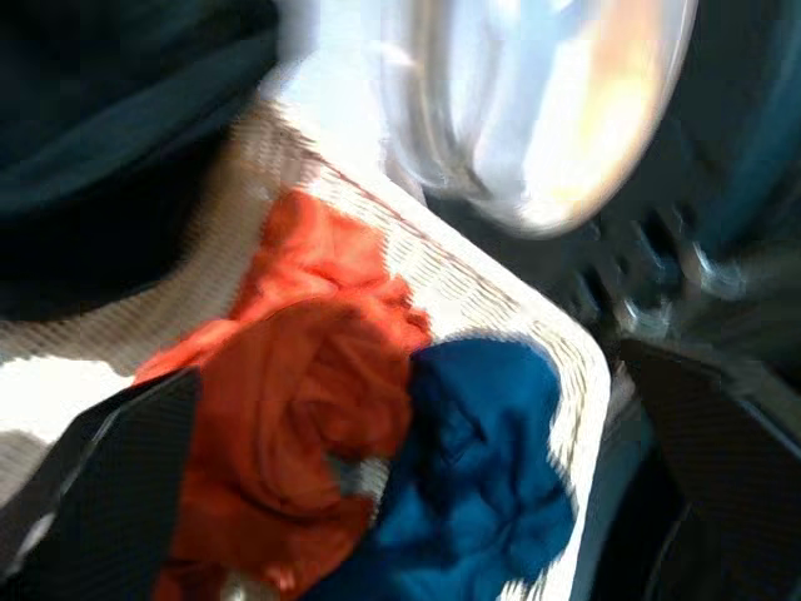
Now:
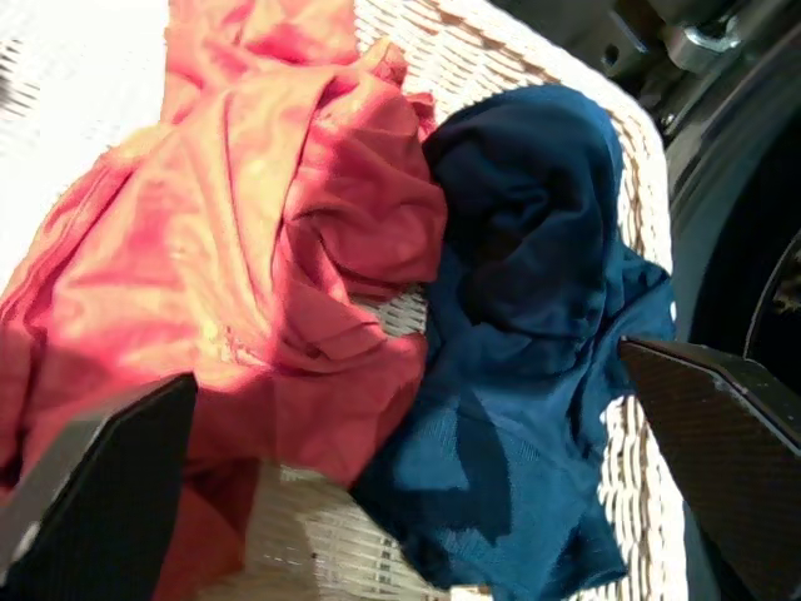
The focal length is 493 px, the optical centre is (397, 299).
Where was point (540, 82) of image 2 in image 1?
[516, 309]
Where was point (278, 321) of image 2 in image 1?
[266, 475]
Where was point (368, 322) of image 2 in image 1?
[330, 486]
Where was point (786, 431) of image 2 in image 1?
on the gripper
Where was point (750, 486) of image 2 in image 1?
on the gripper
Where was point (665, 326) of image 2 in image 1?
[562, 538]
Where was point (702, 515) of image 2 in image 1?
on the gripper
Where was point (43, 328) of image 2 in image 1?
hidden
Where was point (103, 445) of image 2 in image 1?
on the gripper
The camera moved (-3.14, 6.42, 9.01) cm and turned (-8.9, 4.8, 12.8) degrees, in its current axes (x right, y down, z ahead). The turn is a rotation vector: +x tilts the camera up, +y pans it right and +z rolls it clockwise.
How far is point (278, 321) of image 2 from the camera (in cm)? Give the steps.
Match in image 1: (266, 475)
Lens distortion: small
Without the rotation = (266, 475) rotated by (8.9, -4.8, -12.8) degrees = (262, 424)
Shift in y = 424 - 321 = 103 px
Pixels from centre = 424 - 299 = 125 px
Depth = (focal length * move down - pixels from centre * move ahead) / shift = (493 * 6.42 - 125 * 9.01) / 103 = (3165.06 - 1126.25) / 103 = 2038.81 / 103 = 19.8 cm
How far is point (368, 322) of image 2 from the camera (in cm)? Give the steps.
Match in image 1: (330, 486)
Lens distortion: small
Without the rotation = (330, 486) rotated by (8.9, -4.8, -12.8) degrees = (325, 419)
Shift in y = 419 - 322 = 97 px
Pixels from centre = 419 - 299 = 120 px
Depth = (focal length * move down - pixels from centre * move ahead) / shift = (493 * 6.42 - 120 * 9.01) / 97 = (3165.06 - 1081.2) / 97 = 2083.86 / 97 = 21.5 cm
